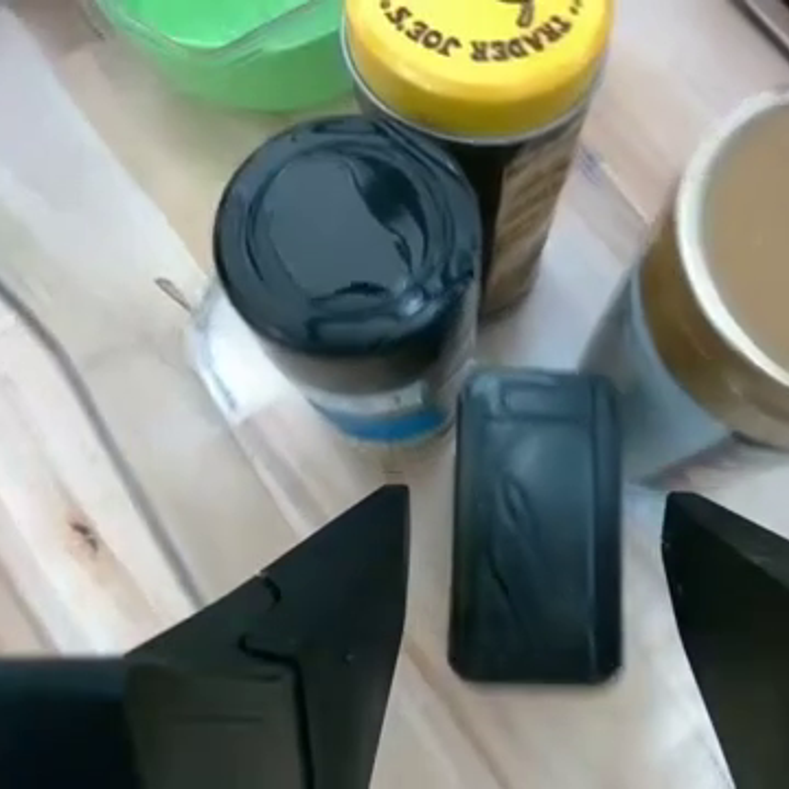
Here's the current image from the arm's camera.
A graduated filter darkens the photo progressively toward its top edge. Which of the yellow lid at pixel (481, 66) or the black lid at pixel (349, 233) gets darkened more?
the yellow lid
Suppose something hits the yellow lid at pixel (481, 66) on the side opposite the black lid at pixel (349, 233). Does the yellow lid at pixel (481, 66) move left or right in the image?
left
If the black lid at pixel (349, 233) and the yellow lid at pixel (481, 66) were packed in a box in reverse order from how the photo shows them, which side would the yellow lid at pixel (481, 66) be on, right or left?
left
